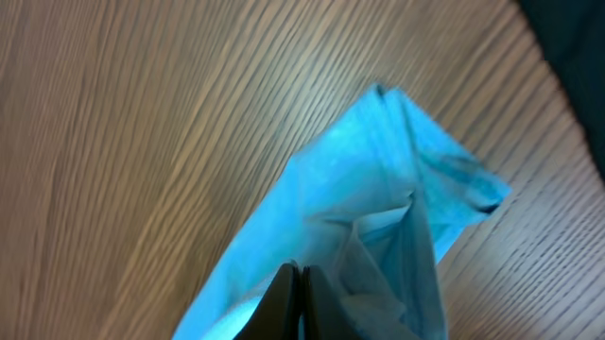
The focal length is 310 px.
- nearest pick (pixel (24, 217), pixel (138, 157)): pixel (138, 157)
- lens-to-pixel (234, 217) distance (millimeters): 270
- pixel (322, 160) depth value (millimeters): 239
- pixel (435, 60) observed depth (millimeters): 208
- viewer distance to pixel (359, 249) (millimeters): 238
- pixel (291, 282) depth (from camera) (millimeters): 78
